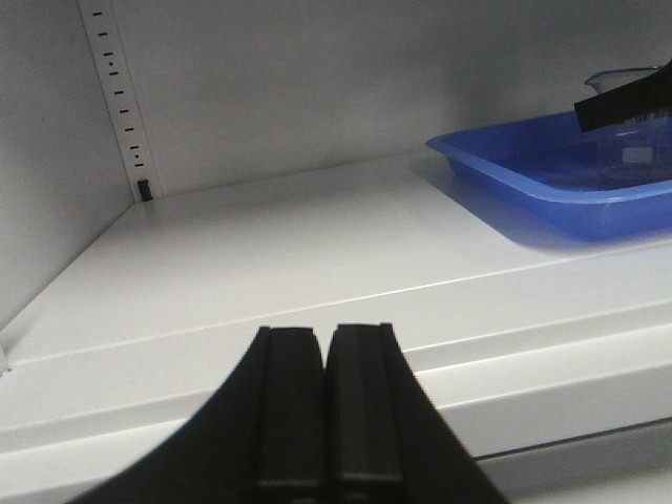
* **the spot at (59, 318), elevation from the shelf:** 0.000 m
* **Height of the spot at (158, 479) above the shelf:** 0.083 m
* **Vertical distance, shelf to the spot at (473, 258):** 0.000 m
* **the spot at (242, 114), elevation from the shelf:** 0.060 m
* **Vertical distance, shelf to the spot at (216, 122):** 0.057 m
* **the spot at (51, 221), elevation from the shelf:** 0.032 m
